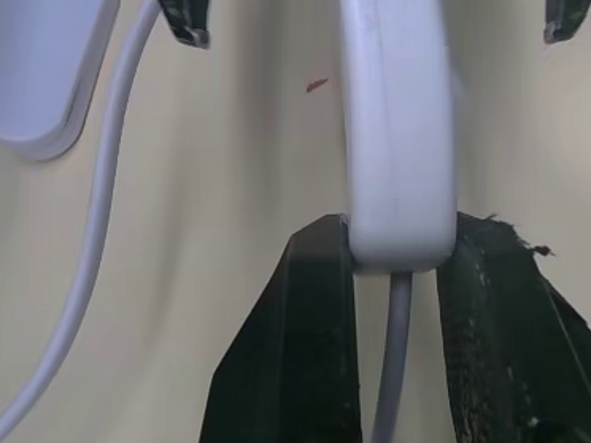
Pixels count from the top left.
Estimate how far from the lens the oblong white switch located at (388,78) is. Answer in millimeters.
77 millimeters
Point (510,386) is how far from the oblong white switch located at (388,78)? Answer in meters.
0.039 meters
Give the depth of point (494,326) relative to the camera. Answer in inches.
2.7 inches
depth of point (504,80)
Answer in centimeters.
15.7 centimeters
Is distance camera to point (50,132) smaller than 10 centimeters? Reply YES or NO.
NO
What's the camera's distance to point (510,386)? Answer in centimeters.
6.4 centimeters
